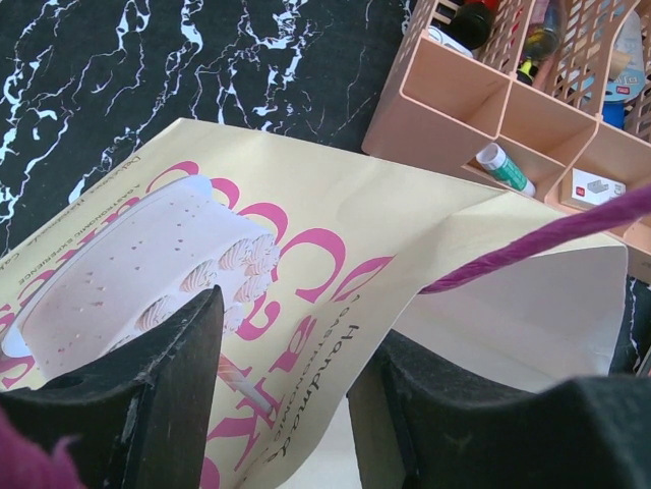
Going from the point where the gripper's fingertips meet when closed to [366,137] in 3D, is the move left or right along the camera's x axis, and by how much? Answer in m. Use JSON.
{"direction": "right", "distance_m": 0.053}

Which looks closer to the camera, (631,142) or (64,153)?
(64,153)

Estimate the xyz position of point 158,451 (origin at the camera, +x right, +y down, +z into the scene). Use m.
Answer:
(-0.031, 0.038, 0.077)

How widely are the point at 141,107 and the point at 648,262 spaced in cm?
47.5

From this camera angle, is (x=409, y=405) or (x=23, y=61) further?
(x=23, y=61)

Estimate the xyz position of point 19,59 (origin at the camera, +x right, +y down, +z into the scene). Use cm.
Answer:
(-26.5, -16.1, 35.6)

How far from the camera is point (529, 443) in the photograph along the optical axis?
0.134 feet

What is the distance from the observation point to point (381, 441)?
0.085 metres

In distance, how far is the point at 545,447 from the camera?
0.038m

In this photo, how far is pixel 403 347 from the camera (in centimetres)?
9.6

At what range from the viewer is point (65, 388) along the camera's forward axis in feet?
0.218

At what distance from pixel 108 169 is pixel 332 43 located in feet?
0.824

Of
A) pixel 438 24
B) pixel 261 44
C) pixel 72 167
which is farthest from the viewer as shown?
pixel 438 24

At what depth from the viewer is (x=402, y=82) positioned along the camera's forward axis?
0.338m

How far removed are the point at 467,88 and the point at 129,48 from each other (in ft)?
0.989

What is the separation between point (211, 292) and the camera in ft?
0.460

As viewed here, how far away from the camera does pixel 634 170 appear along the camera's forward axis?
0.413m

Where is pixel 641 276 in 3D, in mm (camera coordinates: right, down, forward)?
(301, 31, 446)

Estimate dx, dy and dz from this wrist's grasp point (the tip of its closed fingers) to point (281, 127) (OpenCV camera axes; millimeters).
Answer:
(-25, -127, 254)

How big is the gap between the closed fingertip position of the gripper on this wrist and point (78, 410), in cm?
10.1

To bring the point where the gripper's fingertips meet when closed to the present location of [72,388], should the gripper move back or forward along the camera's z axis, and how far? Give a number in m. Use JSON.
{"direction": "back", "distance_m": 0.082}

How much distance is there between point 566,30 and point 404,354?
0.515 meters

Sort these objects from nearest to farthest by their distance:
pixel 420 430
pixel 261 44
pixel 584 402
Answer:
pixel 584 402
pixel 420 430
pixel 261 44

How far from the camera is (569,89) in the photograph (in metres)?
0.451

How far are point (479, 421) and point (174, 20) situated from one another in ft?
1.497

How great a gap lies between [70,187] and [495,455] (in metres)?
0.373
